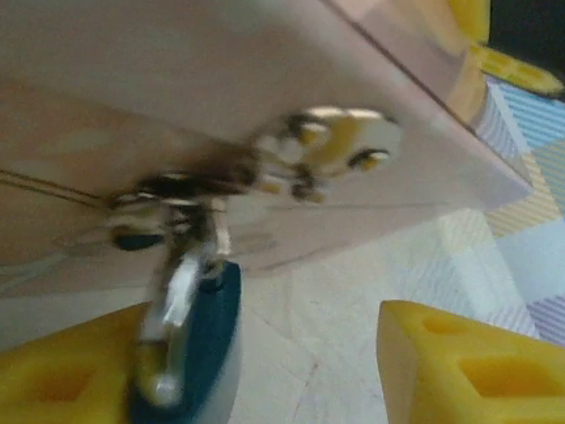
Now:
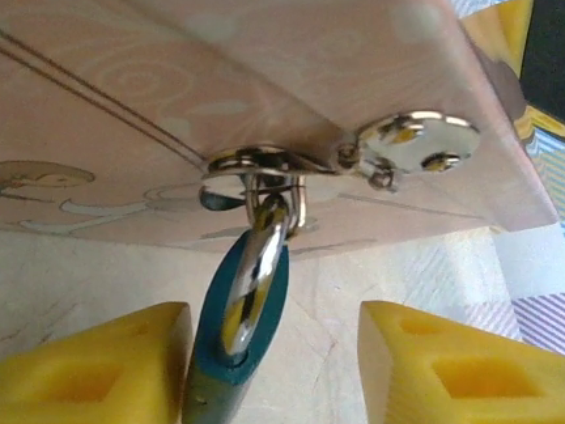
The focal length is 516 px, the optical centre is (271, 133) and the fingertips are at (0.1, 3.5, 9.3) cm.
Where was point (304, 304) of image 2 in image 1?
[276, 323]
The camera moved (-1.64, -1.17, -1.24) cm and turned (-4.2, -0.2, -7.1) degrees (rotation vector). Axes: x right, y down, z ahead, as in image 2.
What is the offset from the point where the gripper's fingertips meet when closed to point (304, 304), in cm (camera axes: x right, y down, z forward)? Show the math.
Same point in image 1: (276, 323)
Lens distortion: small
Corrected for the turn = (276, 323) rotated by (4.2, 0.2, 7.1) degrees = (257, 280)
Disparity in x = 257 - 304 = -47 px
Pixels from centre = 257 - 271 = -14 px
Depth = (focal length · move right - pixels from centre · move ahead) / disparity = (516 · (-1.64) - (-14) · (-1.24)) / (-47) = (-846.24 - 17.36) / (-47) = -863.6 / (-47) = 18.4 cm
Right of the camera = (x - centre x) · depth / focal length = (304 - 271) · 18.4 / 516 = 1.2 cm
Down from the camera = (y - centre y) · depth / focal length = (304 - 133) · 18.4 / 516 = 6.1 cm
From the fingertips = (right, down, depth) - fingertips = (1.2, 6.1, 18.4) - (0.1, 3.5, 9.3) = (1.1, 2.6, 9.1) cm
If I closed now, would that point be between the fingertips? no
